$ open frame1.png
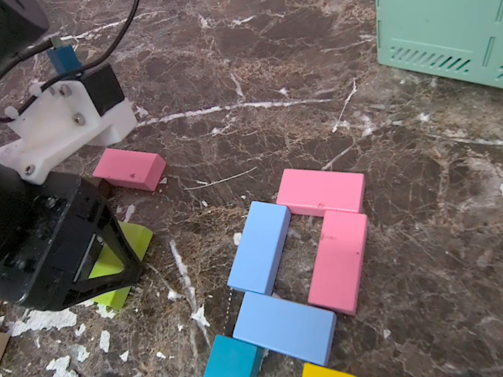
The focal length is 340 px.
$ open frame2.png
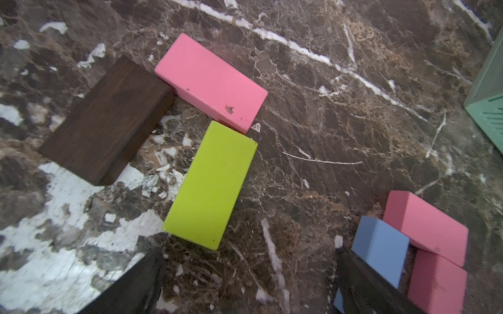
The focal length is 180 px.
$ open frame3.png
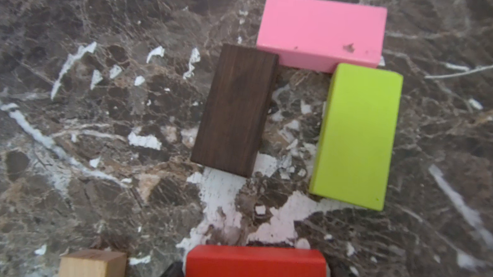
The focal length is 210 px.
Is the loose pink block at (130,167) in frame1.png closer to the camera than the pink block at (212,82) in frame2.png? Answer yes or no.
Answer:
no
